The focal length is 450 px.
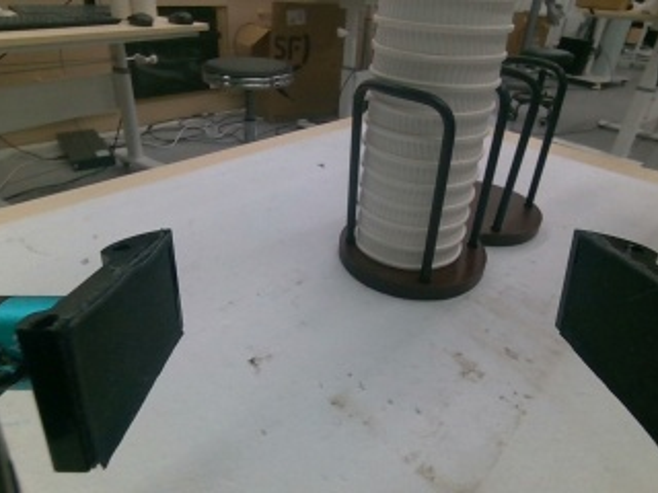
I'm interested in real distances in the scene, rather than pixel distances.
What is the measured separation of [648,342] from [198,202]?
368 mm

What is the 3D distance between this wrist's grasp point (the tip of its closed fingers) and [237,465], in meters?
0.126

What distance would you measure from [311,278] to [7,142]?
242.7 centimetres

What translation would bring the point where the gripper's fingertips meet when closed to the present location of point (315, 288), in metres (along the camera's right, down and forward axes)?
(-0.019, 0.021, 0.186)

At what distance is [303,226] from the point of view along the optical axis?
368 millimetres

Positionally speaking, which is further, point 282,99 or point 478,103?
point 282,99

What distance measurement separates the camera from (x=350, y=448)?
200 millimetres

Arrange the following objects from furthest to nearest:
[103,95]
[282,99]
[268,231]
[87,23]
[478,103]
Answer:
[282,99], [103,95], [87,23], [268,231], [478,103]

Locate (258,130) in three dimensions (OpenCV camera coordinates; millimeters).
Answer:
(-403, -660, 2538)

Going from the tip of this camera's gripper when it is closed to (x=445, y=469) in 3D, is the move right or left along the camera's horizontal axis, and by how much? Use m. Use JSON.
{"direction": "right", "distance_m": 0.041}

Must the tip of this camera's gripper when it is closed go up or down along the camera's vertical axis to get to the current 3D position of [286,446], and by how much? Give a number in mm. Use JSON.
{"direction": "down", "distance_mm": 82}

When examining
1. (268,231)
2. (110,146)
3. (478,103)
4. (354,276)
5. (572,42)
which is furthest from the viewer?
(572,42)

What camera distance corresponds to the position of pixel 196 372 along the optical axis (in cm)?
23.2

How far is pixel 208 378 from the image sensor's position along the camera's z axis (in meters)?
0.229

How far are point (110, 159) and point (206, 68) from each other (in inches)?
30.96

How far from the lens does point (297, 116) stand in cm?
274.1

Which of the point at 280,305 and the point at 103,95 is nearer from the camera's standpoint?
the point at 280,305

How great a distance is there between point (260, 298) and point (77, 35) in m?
1.285

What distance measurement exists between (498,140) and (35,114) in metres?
1.822

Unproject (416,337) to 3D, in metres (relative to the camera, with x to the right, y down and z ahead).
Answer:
(0.051, 0.054, 0.263)

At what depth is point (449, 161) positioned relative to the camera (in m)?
0.243

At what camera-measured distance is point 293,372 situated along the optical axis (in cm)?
23.6

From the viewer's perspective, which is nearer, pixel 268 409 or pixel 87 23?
pixel 268 409

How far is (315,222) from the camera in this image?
1.225 ft

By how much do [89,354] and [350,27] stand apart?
2.371m

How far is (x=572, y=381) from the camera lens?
241 millimetres

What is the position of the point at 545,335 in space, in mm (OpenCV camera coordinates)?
(132, 54, 270)
